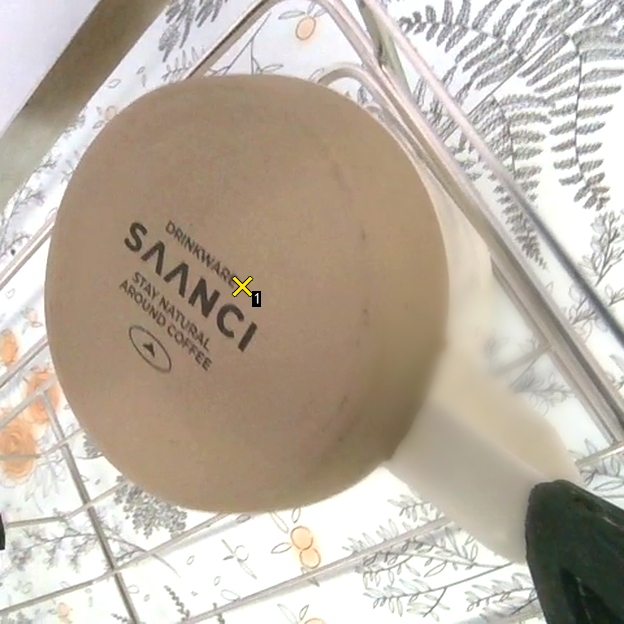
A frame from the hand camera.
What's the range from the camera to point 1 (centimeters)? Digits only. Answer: 10.3
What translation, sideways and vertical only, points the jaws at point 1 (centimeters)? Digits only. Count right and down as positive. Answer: (-0.3, -3.2)
